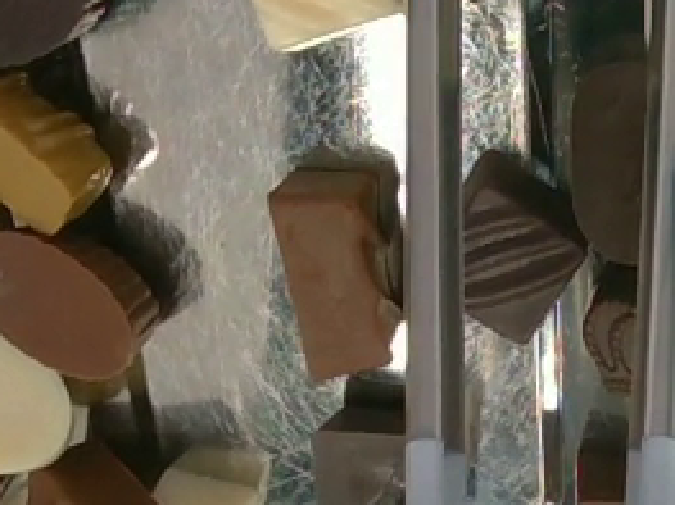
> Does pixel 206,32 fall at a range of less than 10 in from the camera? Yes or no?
Yes.
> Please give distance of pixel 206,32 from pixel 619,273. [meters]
0.086
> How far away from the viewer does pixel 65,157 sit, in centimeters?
21.0
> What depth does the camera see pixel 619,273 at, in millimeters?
197
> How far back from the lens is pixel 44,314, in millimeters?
222
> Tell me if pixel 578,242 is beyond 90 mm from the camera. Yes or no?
Yes.
